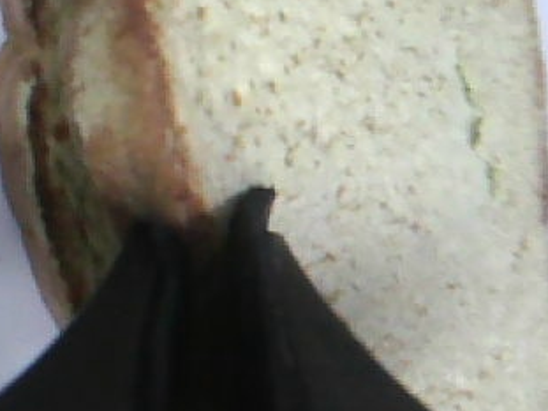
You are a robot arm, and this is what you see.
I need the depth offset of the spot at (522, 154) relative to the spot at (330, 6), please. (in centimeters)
2.8cm
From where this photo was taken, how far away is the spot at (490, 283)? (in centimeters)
16.5cm
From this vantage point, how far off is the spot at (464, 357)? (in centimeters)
16.2cm
